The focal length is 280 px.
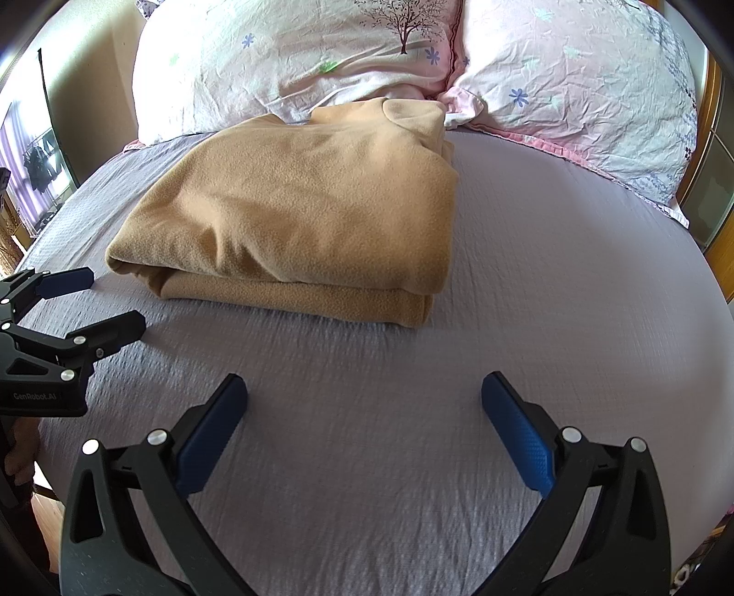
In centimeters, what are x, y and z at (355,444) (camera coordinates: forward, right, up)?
(10.3, -0.4, -5.8)

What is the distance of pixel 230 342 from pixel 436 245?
4.24 inches

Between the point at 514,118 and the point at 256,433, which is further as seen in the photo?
the point at 514,118

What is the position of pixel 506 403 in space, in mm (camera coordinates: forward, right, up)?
(89, 51, -38)

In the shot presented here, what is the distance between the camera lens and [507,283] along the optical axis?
0.506 ft

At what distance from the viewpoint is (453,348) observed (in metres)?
0.129

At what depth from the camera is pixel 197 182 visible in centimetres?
14.2

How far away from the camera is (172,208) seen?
0.137 metres

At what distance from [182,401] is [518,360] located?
0.166 m

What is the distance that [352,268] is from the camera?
106mm

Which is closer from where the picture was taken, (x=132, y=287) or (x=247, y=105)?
(x=132, y=287)

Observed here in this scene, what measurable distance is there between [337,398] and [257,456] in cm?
4.4

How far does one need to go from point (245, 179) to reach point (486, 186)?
0.656 feet

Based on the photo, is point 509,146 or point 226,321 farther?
point 509,146

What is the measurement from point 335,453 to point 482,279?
0.122m

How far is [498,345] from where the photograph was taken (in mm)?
129

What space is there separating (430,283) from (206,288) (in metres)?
0.116

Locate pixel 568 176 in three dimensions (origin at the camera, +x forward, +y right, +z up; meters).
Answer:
(0.262, 0.254, 0.154)

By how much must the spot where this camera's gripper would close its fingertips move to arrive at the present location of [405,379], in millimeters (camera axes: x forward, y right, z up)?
(-9, 16, 1)

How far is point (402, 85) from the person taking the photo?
0.273 m

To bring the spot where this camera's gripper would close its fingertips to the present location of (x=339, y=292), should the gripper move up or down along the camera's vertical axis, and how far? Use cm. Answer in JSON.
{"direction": "up", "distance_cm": 3.9}

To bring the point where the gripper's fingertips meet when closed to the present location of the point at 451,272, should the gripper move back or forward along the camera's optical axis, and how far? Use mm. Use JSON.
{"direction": "forward", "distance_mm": 30}

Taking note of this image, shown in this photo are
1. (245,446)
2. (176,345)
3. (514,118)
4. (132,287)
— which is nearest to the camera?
(245,446)

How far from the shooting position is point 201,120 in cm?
30.3

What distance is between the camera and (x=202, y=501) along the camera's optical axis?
82mm

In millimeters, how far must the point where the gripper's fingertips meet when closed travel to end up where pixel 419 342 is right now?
29

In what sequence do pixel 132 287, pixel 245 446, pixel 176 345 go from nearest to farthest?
1. pixel 245 446
2. pixel 176 345
3. pixel 132 287
